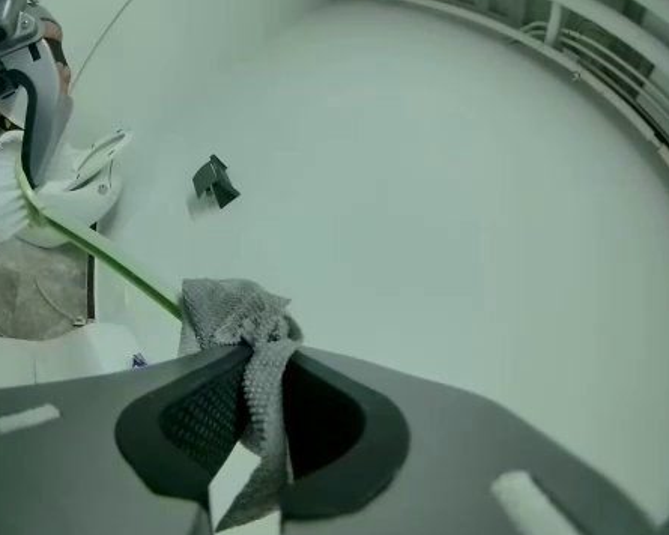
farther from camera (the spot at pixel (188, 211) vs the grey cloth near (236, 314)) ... the spot at pixel (188, 211)
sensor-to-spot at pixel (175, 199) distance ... 841 mm
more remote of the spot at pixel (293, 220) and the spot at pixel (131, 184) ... the spot at pixel (131, 184)
